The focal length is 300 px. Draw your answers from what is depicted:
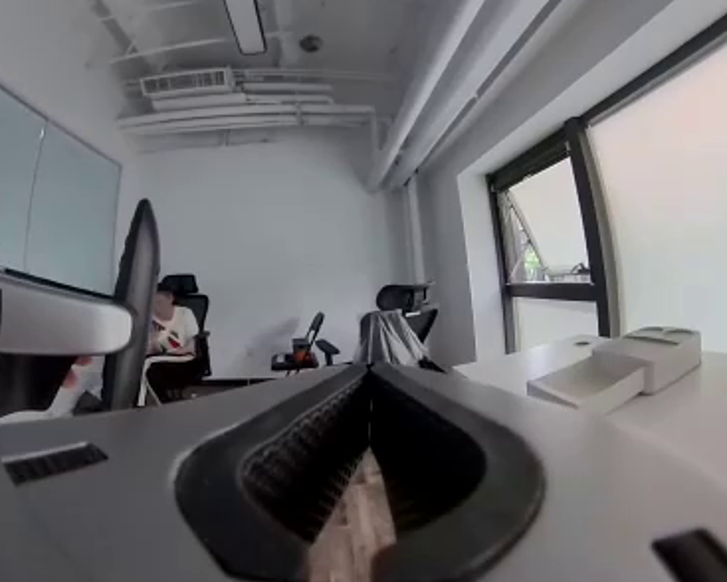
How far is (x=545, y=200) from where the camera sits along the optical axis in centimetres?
166.2

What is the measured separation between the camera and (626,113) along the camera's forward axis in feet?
2.969

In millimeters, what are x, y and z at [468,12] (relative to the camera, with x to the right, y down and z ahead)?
(368, -936, 710)

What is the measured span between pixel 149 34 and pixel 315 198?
2305 mm

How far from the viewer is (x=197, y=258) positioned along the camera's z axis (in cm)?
285.9

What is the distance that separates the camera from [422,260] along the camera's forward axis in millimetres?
2654

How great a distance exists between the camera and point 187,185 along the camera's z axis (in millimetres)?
2811

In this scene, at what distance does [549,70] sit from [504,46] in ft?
0.838

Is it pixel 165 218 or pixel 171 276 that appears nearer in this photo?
pixel 171 276

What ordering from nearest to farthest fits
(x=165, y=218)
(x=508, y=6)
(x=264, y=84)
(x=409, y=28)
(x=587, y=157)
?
(x=508, y=6), (x=587, y=157), (x=409, y=28), (x=264, y=84), (x=165, y=218)

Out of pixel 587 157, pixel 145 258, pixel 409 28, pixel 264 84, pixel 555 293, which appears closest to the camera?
pixel 145 258

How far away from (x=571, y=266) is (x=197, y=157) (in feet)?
11.778

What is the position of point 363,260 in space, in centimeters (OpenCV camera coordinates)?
(0.0, -30.7, 303.5)

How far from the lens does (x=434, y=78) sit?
43.70 inches

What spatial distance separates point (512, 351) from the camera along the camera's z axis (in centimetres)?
209.4

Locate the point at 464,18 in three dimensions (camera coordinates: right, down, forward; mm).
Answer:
(362, -939, 741)

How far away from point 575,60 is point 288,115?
254.3 centimetres

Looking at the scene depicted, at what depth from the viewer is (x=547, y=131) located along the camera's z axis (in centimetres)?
129.9

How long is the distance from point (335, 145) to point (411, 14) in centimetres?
153.0

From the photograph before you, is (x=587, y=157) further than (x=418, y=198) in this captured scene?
No

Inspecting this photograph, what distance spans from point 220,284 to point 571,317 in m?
2.957

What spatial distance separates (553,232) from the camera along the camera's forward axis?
172.2 cm

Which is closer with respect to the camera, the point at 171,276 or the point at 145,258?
the point at 145,258
